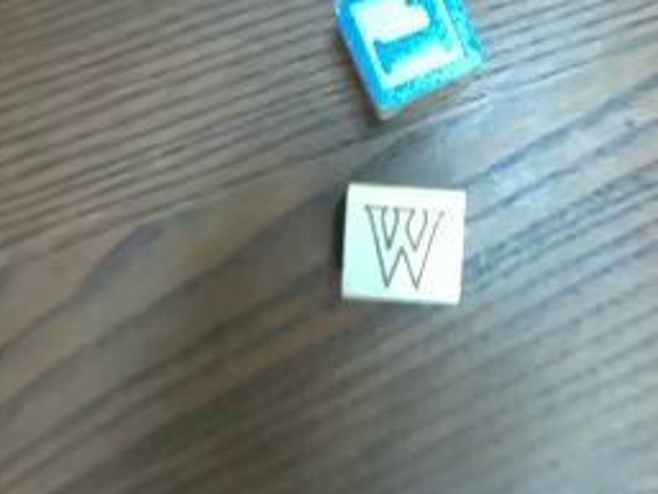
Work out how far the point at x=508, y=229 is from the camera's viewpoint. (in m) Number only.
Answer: 0.237
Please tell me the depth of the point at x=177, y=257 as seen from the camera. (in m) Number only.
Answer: 0.245
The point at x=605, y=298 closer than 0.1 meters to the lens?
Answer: No.
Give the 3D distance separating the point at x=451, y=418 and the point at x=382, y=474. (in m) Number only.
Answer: 0.026
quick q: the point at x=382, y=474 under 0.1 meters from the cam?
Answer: No.
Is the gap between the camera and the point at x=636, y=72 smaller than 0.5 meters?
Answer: Yes.
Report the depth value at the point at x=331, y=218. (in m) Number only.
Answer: 0.241
